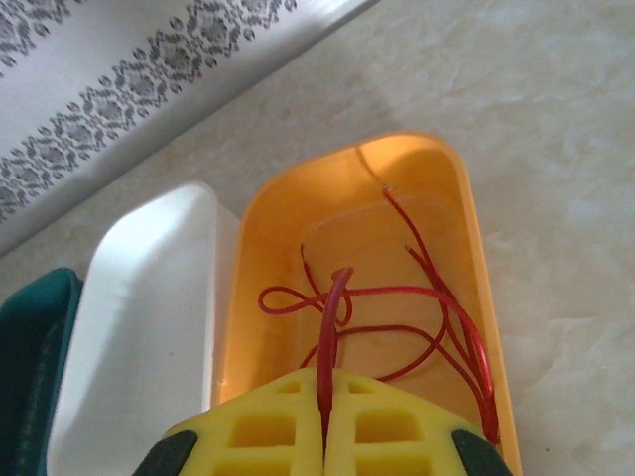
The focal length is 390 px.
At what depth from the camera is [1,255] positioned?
680 millimetres

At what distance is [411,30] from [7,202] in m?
0.630

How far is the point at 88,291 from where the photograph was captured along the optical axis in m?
0.362

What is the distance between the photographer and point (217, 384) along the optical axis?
0.248 meters

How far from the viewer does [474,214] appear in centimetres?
20.4

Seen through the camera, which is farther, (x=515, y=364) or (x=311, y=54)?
(x=311, y=54)

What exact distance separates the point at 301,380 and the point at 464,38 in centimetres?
36.3

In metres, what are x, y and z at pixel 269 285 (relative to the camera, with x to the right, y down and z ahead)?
(-0.036, 0.032, 0.293)

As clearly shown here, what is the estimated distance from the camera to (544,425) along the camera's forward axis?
0.206 meters

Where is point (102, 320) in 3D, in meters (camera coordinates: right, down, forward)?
(-0.202, 0.074, 0.364)

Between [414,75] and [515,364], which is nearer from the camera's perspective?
[515,364]

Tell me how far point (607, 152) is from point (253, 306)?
0.833ft

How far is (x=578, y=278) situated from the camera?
0.741 feet

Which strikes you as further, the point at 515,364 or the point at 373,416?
the point at 515,364

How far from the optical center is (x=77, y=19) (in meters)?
0.415

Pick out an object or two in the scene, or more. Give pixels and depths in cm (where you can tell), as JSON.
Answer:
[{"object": "orange tub", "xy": [476, 249], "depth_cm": 19.5}, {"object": "red cable", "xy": [332, 317]}]

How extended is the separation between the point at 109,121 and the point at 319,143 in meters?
0.319

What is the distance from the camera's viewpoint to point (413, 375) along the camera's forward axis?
9.70 inches
